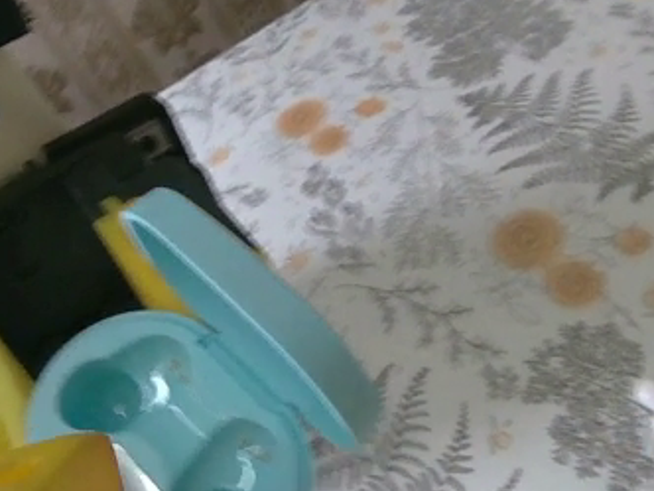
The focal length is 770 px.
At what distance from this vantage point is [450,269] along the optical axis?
0.43 m

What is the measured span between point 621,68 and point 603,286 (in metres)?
0.17

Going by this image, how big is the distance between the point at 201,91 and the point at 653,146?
0.37 metres

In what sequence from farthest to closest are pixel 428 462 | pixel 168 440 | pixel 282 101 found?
1. pixel 282 101
2. pixel 428 462
3. pixel 168 440

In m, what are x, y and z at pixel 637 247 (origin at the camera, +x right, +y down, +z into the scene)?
(0.162, 0.001, 0.392)

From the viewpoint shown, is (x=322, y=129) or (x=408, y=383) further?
(x=322, y=129)

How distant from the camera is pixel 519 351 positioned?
1.256ft

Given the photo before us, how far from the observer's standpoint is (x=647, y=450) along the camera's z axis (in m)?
0.33

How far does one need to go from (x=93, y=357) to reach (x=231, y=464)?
3.5cm

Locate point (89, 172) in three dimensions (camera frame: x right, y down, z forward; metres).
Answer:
(-0.058, -0.018, 0.195)

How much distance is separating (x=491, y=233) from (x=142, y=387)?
12.10 inches

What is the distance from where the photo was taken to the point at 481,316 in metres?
0.40

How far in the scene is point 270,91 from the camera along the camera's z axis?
23.99 inches

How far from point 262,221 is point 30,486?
0.44 metres

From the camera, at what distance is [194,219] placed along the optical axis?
0.13 metres

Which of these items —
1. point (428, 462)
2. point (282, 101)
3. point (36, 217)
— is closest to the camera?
point (36, 217)

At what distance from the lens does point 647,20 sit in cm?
49.4

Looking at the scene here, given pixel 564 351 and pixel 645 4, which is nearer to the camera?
pixel 564 351

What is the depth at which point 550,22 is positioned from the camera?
0.53 metres

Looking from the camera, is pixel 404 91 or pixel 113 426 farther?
pixel 404 91

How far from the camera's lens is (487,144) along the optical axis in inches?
18.85

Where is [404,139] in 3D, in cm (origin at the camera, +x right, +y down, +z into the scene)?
(5.3, -7.2, 51.3)

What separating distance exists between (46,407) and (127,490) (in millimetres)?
24
